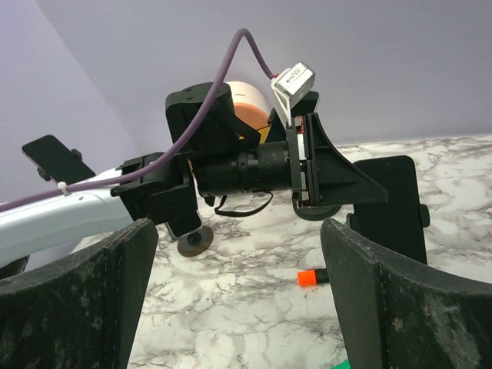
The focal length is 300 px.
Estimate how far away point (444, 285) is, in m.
0.066
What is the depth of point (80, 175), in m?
0.628
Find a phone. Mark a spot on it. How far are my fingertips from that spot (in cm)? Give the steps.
Where the fingertips would meet: at (236, 226), depth ≈ 14.9 cm
Phone: at (62, 164), depth ≈ 62.4 cm
Forward = object depth - fingertip depth = 62.4 - 14.9 = 47.5 cm
Right of the fingertips ≈ -38.3 cm
Down from the fingertips ≈ -6.5 cm
Total distance = √(forward² + right² + down²) = √(47.5² + (-38.3)² + (-6.5)²) = 61.4 cm
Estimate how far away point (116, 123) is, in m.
1.089
